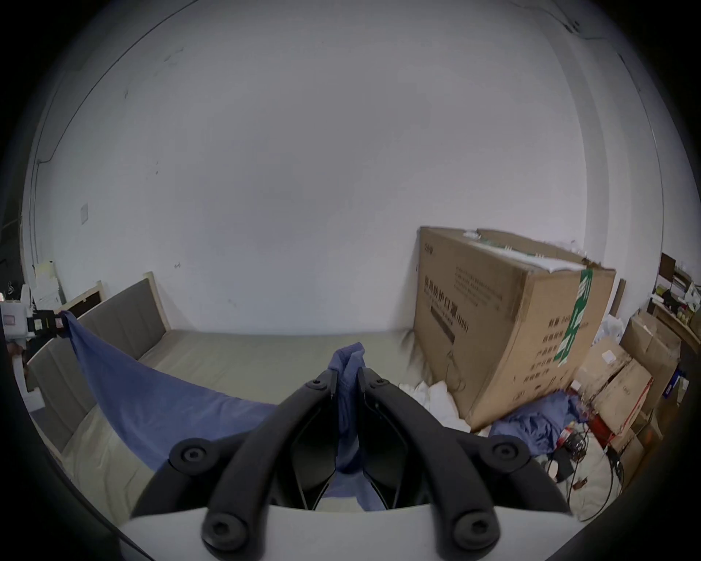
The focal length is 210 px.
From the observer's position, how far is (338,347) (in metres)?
0.900

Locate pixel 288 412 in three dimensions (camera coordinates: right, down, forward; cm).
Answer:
(-2.3, 4.8, 6.4)

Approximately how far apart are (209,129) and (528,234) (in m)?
1.716

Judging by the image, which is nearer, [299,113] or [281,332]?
[299,113]

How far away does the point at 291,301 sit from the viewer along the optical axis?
969mm

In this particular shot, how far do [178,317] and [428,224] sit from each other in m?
1.540

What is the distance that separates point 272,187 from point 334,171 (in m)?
0.272

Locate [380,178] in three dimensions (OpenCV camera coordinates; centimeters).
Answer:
(12.3, -42.3, 78.0)

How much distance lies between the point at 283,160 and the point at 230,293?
2.299 feet

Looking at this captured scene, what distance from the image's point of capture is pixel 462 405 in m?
0.470

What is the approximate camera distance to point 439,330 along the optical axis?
0.683 m

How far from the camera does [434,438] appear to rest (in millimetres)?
49

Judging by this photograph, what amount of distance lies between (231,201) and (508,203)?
132.2 cm

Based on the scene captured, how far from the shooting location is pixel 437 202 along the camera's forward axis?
0.808m

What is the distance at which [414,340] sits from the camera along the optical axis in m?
0.912

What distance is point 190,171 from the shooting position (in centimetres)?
73.5

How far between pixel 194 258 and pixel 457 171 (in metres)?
1.357

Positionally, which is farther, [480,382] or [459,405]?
[459,405]

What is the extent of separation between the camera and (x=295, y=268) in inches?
36.01

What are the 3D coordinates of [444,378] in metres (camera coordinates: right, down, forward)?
(0.317, 0.329, 0.604)

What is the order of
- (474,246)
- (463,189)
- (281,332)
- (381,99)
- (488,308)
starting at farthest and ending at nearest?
(281,332) → (463,189) → (381,99) → (474,246) → (488,308)

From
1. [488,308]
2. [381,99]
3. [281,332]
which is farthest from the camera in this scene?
[281,332]

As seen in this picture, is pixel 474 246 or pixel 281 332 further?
pixel 281 332
